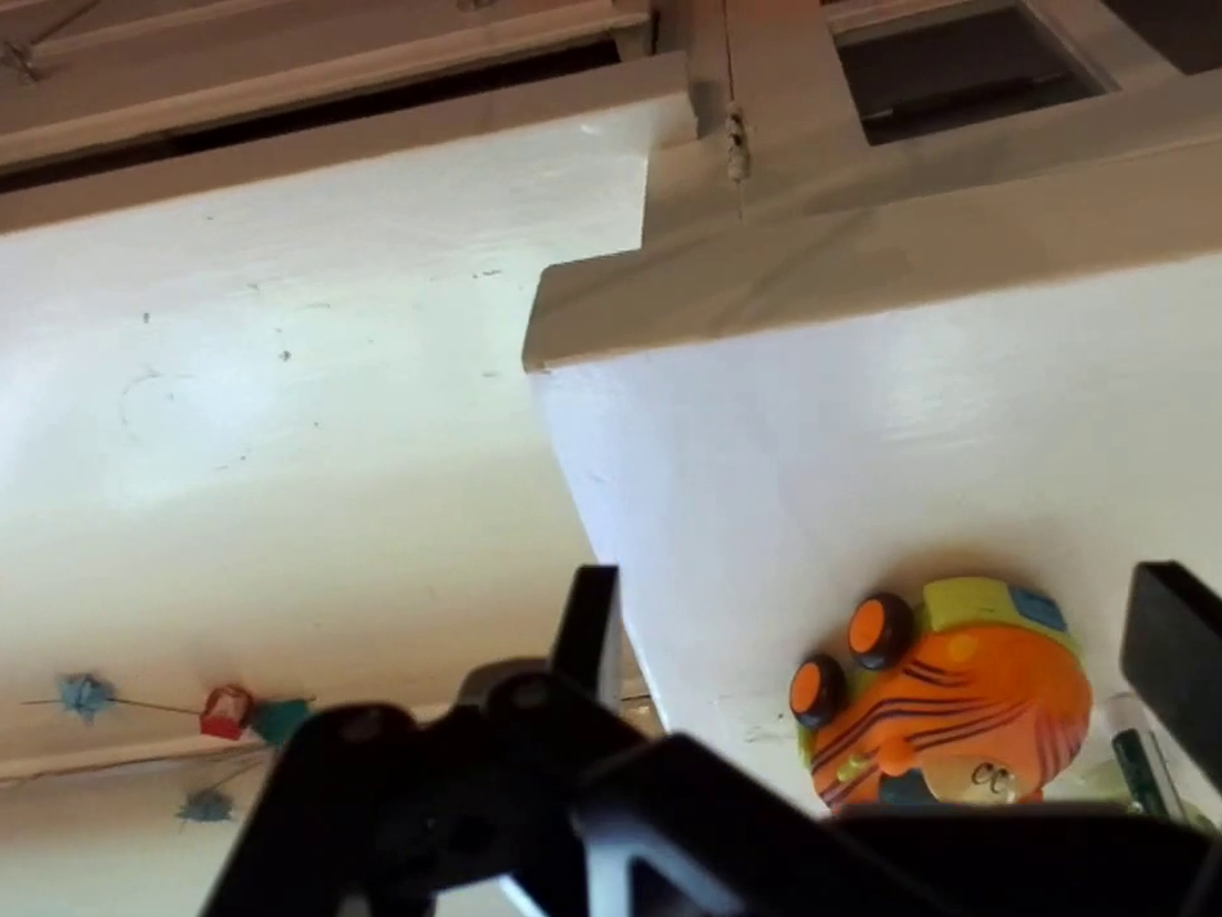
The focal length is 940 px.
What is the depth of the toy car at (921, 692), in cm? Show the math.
Physical size ≈ 11.2 cm
Edge pixels: (789, 698), (1088, 686)
Size in the image = √((1088 - 789)² + (698 - 686)²) = 299 px
Distance from the camera = focal length × physical size / size in the image = 940 × 11.2 / 299 = 35.2 cm
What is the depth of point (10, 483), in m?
0.604
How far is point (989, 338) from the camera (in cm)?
28.2
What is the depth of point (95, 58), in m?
0.772
